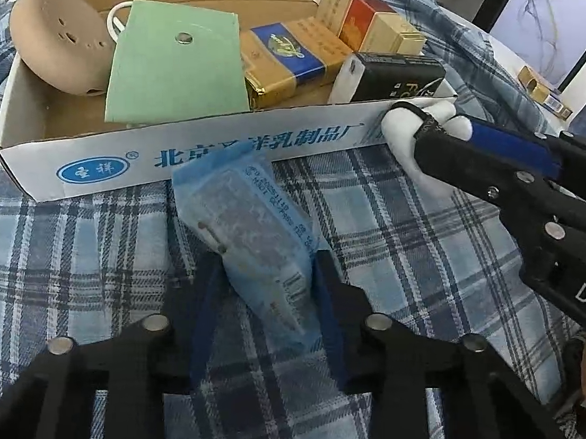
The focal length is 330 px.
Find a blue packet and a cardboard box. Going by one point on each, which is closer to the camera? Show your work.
Blue packet: at (229, 198), depth ≈ 11.2 cm
Cardboard box: at (373, 28), depth ≈ 18.5 cm
Compare the depths: 11.2 < 18.5
Closer to the camera: blue packet
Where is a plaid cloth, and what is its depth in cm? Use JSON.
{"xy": [49, 270], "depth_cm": 11.1}
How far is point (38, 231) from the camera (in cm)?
11.9
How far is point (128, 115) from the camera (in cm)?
13.0
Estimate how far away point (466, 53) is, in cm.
24.0
